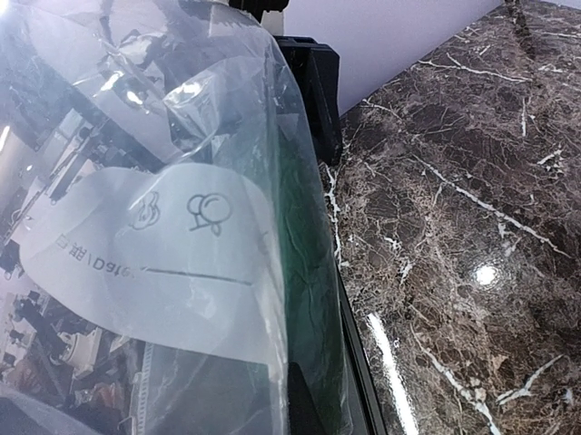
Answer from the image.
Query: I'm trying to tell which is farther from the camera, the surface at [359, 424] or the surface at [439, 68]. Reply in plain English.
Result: Between the surface at [359, 424] and the surface at [439, 68], the greater distance from the camera belongs to the surface at [439, 68].
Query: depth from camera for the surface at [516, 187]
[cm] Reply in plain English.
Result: The image puts the surface at [516, 187] at a depth of 29.4 cm.
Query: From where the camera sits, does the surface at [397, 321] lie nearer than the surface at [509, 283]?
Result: Nope
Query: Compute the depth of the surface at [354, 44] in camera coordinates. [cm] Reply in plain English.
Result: The depth of the surface at [354, 44] is 59.9 cm.
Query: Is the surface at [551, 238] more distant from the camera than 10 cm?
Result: Yep
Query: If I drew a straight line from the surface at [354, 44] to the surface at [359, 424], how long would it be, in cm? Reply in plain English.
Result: From the surface at [354, 44] to the surface at [359, 424] it is 68.5 cm.
